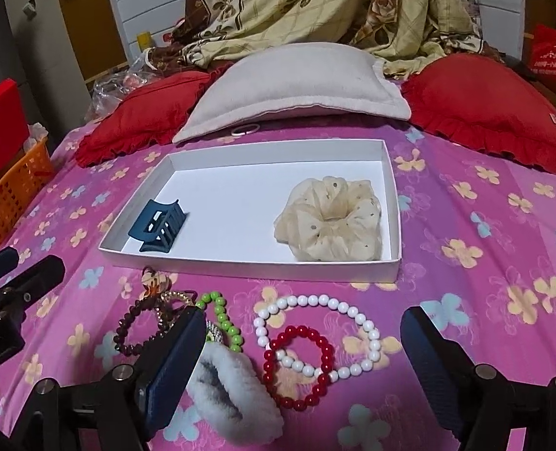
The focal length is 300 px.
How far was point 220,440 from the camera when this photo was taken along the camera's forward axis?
17.7cm

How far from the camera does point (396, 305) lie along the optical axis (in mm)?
233

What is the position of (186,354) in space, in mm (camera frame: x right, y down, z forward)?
(-32, 44, 94)

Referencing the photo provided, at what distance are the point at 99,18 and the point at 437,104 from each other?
1465 millimetres

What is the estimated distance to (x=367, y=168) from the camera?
14.89 inches

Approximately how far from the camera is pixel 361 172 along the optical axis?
1.224 feet

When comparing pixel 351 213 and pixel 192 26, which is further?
pixel 192 26

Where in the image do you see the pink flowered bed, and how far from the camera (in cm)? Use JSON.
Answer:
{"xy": [515, 228], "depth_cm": 25.7}

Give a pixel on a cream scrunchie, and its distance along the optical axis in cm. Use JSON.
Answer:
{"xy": [328, 218], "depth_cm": 29.0}

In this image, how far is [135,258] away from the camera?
30.2cm

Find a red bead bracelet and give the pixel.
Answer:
(299,373)

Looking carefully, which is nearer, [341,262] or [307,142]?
[341,262]

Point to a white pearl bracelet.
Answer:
(343, 308)

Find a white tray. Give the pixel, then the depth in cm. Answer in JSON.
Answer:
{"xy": [248, 264], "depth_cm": 26.2}

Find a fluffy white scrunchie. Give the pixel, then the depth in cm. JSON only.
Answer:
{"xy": [231, 393], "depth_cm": 16.3}

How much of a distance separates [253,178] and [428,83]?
0.365 meters

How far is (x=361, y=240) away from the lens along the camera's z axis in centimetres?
25.6

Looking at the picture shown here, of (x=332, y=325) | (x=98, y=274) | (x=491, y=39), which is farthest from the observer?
(x=491, y=39)

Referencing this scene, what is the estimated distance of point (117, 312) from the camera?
0.923ft

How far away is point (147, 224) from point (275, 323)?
19.9 centimetres

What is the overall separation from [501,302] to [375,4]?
0.927 m

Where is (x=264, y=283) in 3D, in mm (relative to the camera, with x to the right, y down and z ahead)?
(-13, 55, 277)

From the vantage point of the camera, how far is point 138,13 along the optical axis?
0.972 meters
